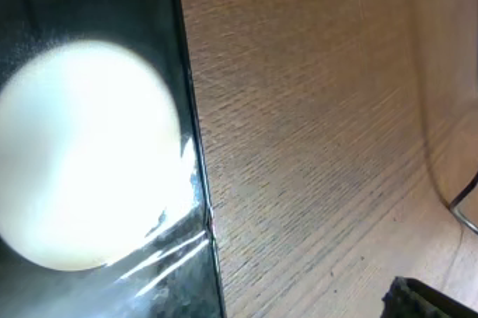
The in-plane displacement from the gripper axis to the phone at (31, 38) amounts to 0.031m left and 0.049m up.
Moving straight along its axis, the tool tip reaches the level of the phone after 0.025m.
